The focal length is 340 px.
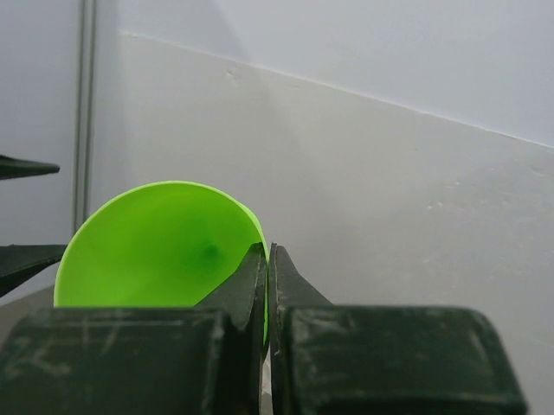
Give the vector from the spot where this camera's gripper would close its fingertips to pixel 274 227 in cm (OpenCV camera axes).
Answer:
(0.7, 1.2, 46.8)

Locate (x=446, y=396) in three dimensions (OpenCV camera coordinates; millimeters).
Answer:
(15, 16, 30)

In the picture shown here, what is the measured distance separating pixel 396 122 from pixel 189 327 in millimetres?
511

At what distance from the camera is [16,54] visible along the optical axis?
2.057ft

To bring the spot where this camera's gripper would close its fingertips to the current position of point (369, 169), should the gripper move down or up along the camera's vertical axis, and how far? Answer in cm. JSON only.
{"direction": "up", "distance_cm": 8.1}

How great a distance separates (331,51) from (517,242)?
374 mm

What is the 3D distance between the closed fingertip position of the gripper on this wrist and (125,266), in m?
0.06

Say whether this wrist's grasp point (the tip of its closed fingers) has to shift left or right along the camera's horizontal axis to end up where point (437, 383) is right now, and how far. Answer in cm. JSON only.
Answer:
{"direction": "right", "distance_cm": 1.7}

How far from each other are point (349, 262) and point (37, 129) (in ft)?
2.25

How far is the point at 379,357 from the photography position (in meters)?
0.03

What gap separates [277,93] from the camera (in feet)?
1.85

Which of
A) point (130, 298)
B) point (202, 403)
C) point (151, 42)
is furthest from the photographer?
point (151, 42)

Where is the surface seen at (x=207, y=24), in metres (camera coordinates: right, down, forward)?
(-0.115, -0.331, 0.598)

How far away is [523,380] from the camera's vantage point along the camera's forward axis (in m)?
0.48

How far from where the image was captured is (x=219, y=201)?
14.2cm

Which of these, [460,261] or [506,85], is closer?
[506,85]

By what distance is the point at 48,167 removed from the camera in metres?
0.30

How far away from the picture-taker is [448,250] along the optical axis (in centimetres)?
48.7

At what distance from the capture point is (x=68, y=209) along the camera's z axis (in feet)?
2.74

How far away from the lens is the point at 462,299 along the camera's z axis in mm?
492

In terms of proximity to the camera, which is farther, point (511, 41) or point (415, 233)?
point (415, 233)

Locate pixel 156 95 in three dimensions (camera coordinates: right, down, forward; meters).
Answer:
(-0.234, -0.233, 0.680)

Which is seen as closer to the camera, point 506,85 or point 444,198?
point 506,85

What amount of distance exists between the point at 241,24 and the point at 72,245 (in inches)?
21.84

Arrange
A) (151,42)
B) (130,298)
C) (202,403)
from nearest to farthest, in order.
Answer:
(202,403)
(130,298)
(151,42)

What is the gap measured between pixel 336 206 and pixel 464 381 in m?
0.53

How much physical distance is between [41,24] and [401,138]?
0.69 metres
